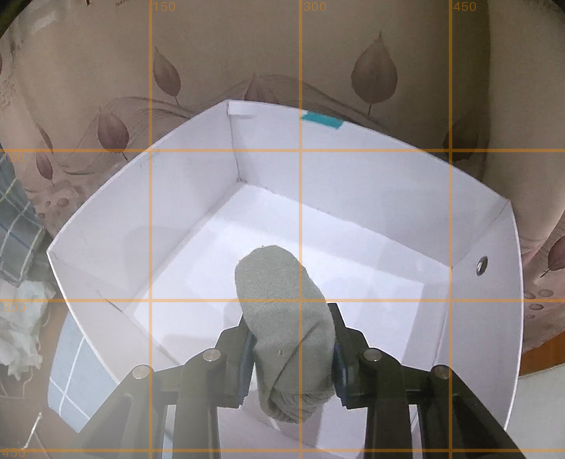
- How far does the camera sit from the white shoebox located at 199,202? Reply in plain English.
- From the lens, the white shoebox located at 199,202 is about 0.26 meters away.
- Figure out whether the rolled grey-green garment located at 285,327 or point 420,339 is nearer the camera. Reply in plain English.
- Point 420,339 and the rolled grey-green garment located at 285,327 differ in depth, and the closer of them is the rolled grey-green garment located at 285,327.
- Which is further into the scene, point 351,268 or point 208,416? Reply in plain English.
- As for point 351,268 and point 208,416, the farther away is point 351,268.
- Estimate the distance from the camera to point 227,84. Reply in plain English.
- Point 227,84 sits 0.29 meters from the camera.
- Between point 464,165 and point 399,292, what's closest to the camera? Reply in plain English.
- Point 464,165 and point 399,292 differ in depth, and the closer of them is point 399,292.
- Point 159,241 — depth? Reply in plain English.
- The photo places point 159,241 at a depth of 0.22 meters.
